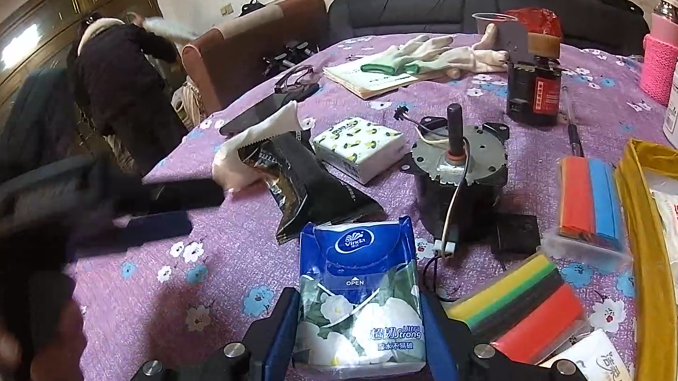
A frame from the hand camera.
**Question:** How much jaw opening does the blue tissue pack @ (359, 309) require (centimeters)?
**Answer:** 5

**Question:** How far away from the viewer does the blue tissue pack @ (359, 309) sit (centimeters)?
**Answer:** 11

